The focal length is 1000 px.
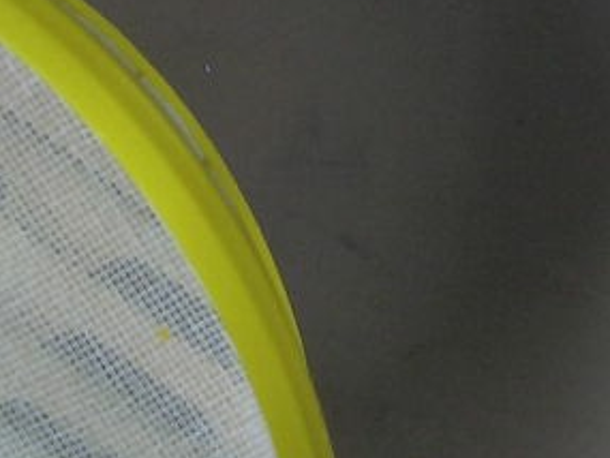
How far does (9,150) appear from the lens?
15.6 cm

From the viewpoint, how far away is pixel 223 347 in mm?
155

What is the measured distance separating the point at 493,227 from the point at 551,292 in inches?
1.04

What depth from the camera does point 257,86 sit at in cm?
28.5

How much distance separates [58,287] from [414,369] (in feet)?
0.534

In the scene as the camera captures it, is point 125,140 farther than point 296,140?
No

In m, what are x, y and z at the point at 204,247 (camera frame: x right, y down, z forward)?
(-0.012, 0.002, 0.122)

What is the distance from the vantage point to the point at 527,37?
288mm

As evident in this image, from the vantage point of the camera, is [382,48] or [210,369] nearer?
[210,369]

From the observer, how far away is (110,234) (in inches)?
6.15

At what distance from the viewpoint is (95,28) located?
0.126 meters

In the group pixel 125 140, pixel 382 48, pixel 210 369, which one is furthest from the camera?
pixel 382 48

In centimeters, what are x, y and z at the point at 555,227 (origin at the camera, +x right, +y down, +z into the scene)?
(7.3, 0.0, 29.8)

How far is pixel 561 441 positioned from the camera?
309 millimetres

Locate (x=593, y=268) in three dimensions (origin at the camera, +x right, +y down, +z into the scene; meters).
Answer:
(0.085, 0.012, 0.301)

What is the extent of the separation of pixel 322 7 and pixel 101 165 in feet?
0.474

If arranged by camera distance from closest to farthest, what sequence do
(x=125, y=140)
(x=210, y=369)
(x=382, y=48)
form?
(x=125, y=140) < (x=210, y=369) < (x=382, y=48)

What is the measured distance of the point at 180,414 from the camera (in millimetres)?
160

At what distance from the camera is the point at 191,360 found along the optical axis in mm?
158

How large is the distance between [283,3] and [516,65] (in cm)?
6.9

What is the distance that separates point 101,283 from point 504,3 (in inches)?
6.77

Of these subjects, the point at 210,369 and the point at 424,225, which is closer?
the point at 210,369

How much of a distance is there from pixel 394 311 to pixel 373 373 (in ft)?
0.066
